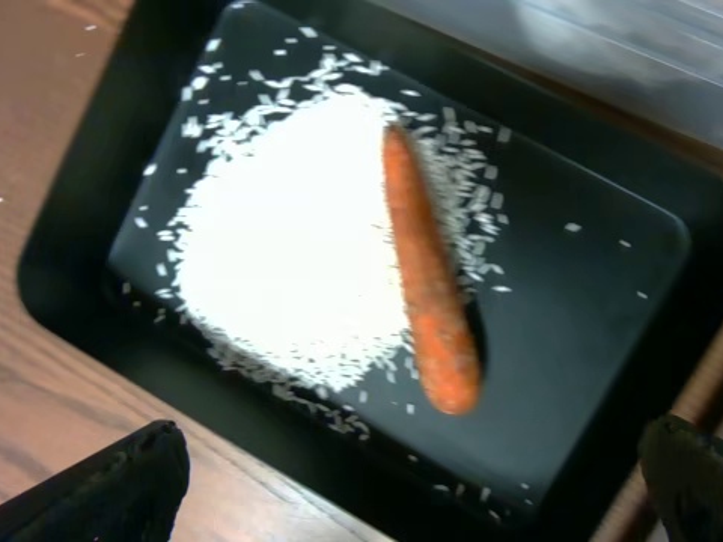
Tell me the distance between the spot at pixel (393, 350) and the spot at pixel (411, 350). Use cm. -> I'd say 0.9 centimeters.
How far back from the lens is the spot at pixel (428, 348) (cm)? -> 20.5 centimeters from the camera.
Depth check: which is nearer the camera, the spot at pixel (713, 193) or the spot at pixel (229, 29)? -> The spot at pixel (713, 193) is nearer the lens.
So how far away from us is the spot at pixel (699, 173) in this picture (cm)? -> It's about 17.1 centimeters away.
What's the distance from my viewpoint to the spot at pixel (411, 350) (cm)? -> About 23.2 centimeters.
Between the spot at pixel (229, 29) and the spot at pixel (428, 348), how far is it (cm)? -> ~18.2 centimeters
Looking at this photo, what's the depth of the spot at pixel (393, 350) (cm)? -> The depth is 23.4 centimeters.
